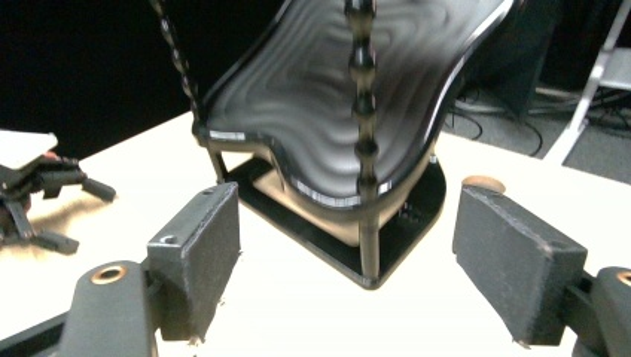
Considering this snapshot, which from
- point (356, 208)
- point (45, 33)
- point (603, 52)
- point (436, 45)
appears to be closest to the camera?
point (356, 208)

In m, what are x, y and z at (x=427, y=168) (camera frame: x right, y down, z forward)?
(0.139, -0.012, 0.399)

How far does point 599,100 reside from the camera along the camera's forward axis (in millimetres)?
1702

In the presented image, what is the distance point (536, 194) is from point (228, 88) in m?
0.375

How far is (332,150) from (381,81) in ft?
0.268

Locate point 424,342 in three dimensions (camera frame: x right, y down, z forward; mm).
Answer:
(86, 130, 253)

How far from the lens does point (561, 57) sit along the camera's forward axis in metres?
1.864

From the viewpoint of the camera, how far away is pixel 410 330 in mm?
262

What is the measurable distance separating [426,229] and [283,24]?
29.8cm

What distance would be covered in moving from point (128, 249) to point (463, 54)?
40.7 centimetres

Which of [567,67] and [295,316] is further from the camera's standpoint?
[567,67]

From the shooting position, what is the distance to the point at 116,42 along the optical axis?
1.031 metres

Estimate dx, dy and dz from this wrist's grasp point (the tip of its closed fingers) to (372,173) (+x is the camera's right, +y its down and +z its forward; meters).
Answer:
(0.030, -0.010, 0.107)

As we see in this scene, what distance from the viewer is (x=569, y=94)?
1.872m

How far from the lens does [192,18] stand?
111.4 cm

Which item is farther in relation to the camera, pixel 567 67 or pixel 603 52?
pixel 567 67

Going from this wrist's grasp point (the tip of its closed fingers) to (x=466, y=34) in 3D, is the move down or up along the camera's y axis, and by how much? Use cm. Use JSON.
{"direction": "up", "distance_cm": 13.0}

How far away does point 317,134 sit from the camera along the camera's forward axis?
0.968ft

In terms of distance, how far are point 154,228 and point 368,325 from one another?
0.287 m

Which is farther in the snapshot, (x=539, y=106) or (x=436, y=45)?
(x=539, y=106)

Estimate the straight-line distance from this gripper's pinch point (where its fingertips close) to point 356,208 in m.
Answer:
0.125

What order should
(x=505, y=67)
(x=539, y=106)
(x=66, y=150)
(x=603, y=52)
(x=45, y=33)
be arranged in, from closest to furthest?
(x=45, y=33) < (x=66, y=150) < (x=603, y=52) < (x=505, y=67) < (x=539, y=106)

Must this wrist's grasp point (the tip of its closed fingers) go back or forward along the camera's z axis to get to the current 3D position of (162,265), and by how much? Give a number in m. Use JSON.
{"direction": "back", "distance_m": 0.047}

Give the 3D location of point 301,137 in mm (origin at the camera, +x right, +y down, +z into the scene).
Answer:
(-13, -38, 300)

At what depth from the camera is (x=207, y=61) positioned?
1203 mm

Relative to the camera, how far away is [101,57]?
3.352 feet

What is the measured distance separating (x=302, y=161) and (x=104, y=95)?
1078mm
